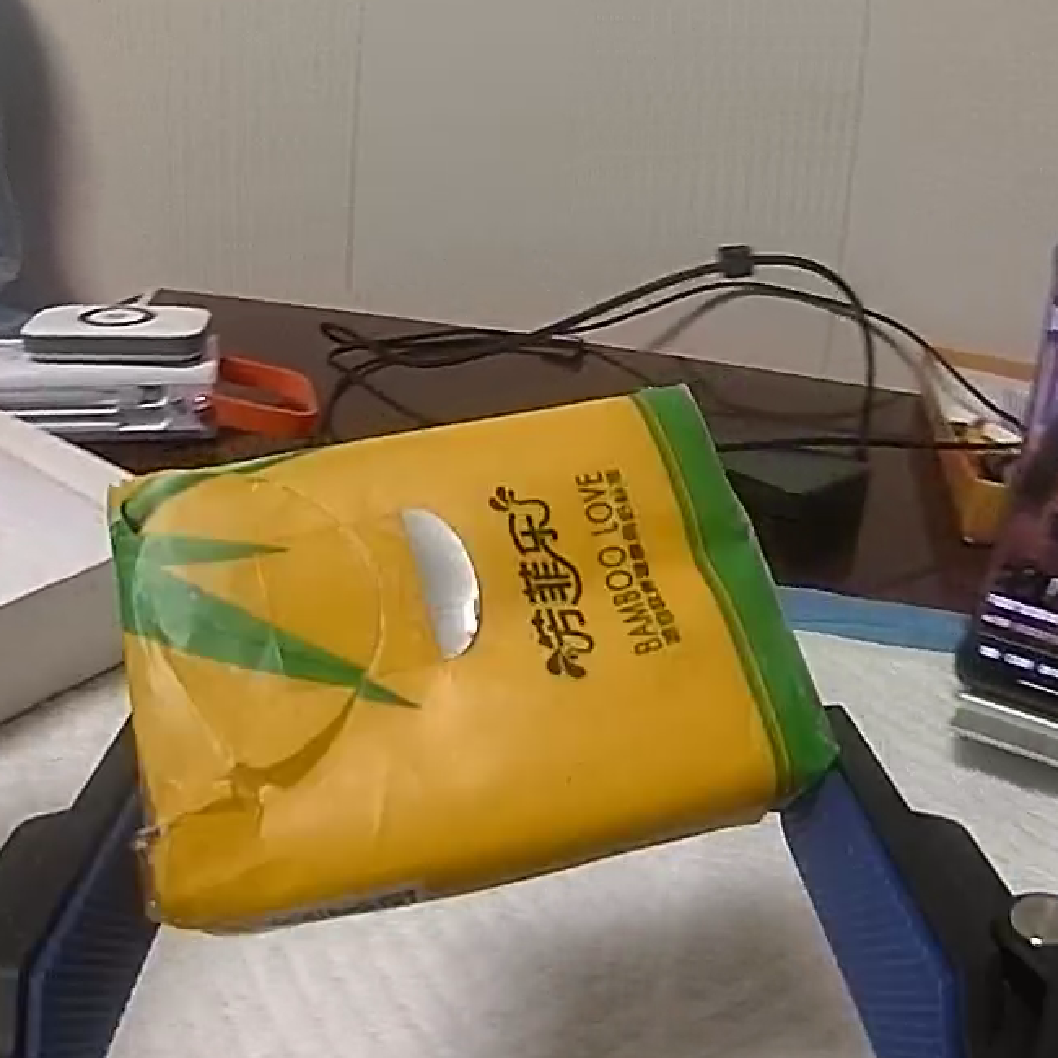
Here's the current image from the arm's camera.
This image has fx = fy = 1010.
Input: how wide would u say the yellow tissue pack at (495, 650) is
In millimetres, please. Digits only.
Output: 71
